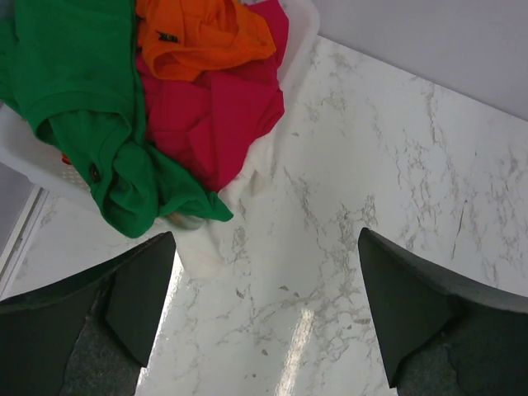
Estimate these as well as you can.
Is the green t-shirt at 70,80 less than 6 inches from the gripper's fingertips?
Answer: No
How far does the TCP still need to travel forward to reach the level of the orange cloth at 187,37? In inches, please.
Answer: 9.8
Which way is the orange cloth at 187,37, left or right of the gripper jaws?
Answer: left
